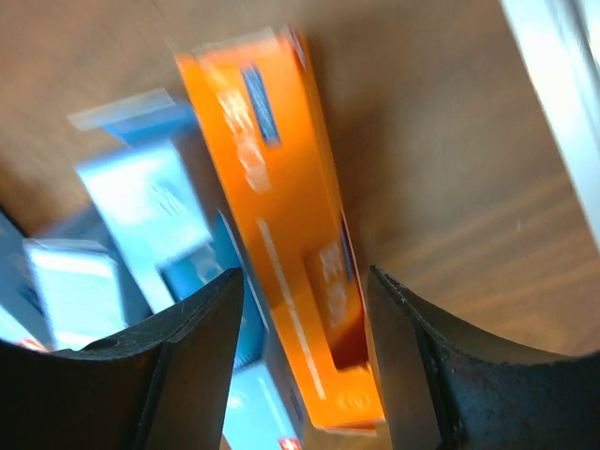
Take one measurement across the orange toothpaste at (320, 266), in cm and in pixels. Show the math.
True span ≈ 16.6 cm
Edge pixels: (236, 38), (378, 422)
Span in pixels = √((378 − 236)² + (422 − 38)²) = 409 px
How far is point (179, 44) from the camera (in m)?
0.131
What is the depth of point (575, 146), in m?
0.141
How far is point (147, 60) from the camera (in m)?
0.135
